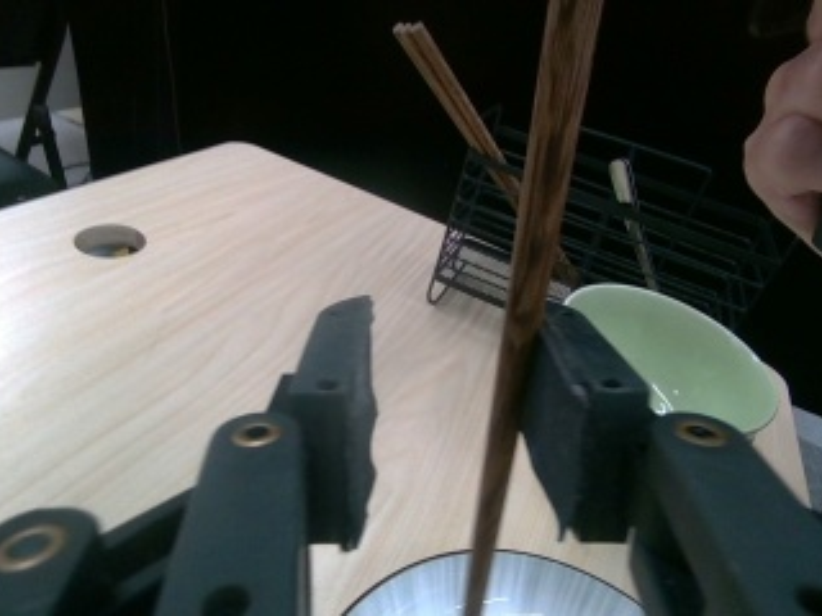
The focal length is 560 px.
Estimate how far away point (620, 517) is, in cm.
7.9
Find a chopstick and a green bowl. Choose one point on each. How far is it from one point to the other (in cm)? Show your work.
Chopstick: pixel (414, 37), depth ≈ 31.1 cm
Green bowl: pixel (699, 368), depth ≈ 34.3 cm
Difference in the image plane ≈ 26.0 cm
Depth difference = 34.3 − 31.1 = 3.2 cm
Distance = √(difference in the image plane² + depth difference²) = √(26.0² + 3.2²) = 26.2 cm
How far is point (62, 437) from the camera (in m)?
0.278
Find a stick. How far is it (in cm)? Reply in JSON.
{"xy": [543, 165], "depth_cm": 7.9}
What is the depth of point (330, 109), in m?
1.296
